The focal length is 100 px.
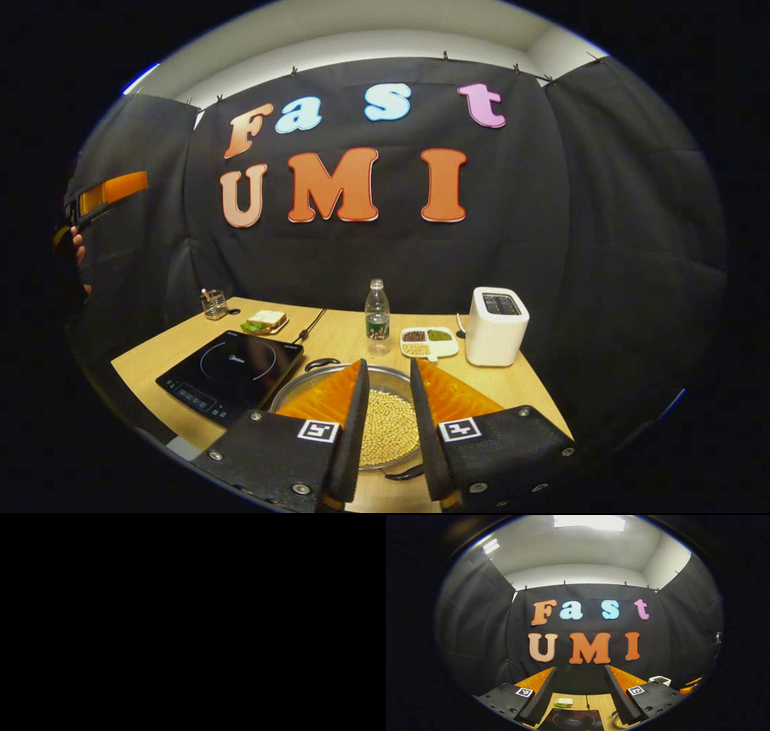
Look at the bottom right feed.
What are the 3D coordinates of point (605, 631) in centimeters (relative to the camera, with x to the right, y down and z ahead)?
(24.3, 7.6, 83.5)

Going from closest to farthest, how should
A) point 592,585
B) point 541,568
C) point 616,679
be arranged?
point 616,679, point 592,585, point 541,568

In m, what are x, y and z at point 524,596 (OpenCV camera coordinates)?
(-0.730, -0.430, 1.118)

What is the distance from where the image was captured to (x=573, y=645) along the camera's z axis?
0.82m

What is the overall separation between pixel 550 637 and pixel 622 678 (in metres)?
0.83

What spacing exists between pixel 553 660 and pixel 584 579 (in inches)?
81.90

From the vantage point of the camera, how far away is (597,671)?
73.8 cm

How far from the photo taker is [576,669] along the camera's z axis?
75.8 cm

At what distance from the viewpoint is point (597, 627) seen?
0.86 metres

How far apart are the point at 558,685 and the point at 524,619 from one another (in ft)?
2.93

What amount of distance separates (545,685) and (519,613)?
1175 mm

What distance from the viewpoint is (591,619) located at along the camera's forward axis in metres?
0.90

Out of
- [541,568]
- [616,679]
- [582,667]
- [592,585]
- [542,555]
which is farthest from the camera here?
[541,568]

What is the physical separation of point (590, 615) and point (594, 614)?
41mm

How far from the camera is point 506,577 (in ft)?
7.06

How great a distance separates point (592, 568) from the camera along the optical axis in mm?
2110

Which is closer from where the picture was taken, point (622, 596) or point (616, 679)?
point (616, 679)

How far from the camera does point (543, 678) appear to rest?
100mm

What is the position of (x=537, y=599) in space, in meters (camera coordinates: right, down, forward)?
(-0.499, -0.350, 1.074)

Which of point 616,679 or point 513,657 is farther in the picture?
point 513,657

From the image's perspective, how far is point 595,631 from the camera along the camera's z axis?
849 millimetres

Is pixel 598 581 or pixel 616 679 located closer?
pixel 616 679

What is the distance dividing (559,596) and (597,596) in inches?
17.24
